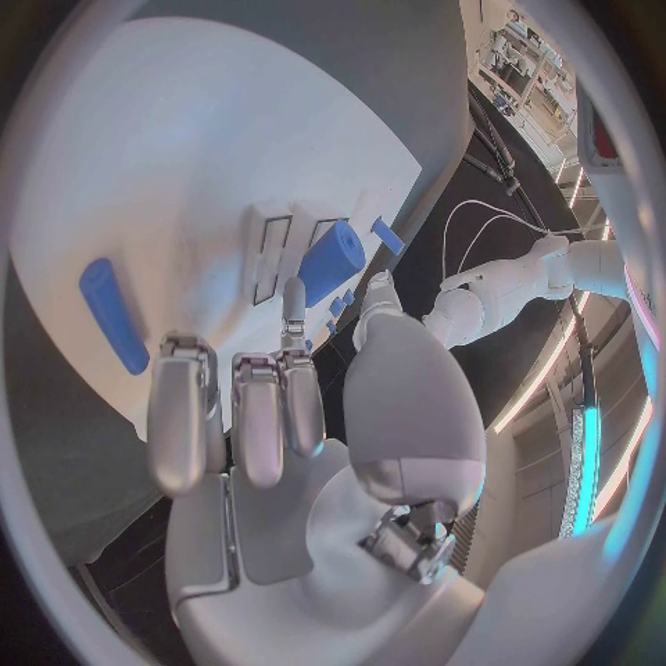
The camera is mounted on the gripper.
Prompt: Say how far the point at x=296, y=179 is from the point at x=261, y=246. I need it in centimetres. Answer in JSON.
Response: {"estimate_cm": 3.8}

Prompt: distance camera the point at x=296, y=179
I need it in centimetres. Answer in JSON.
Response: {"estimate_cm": 9.4}

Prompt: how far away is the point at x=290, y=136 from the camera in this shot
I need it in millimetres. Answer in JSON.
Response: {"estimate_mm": 72}

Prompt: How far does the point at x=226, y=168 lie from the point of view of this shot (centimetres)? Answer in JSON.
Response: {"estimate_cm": 6.1}

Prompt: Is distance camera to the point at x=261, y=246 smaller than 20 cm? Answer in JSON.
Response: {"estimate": true}

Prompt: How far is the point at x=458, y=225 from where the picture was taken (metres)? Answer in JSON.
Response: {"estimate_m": 0.521}

